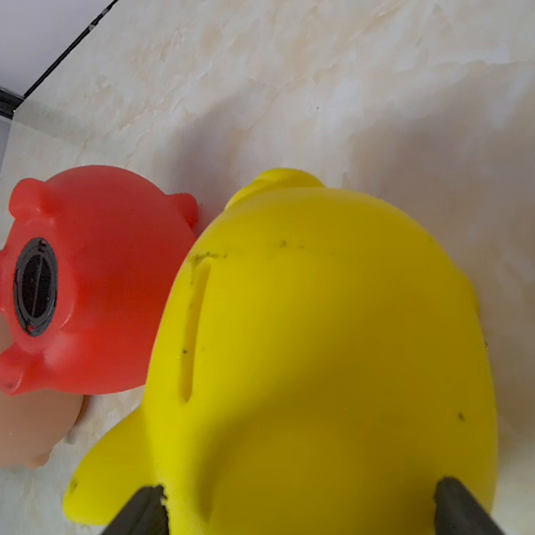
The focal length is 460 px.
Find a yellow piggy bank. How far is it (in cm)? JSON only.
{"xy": [321, 402], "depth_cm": 9.5}
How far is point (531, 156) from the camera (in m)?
0.17
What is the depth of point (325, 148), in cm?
24.2
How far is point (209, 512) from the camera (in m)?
0.09
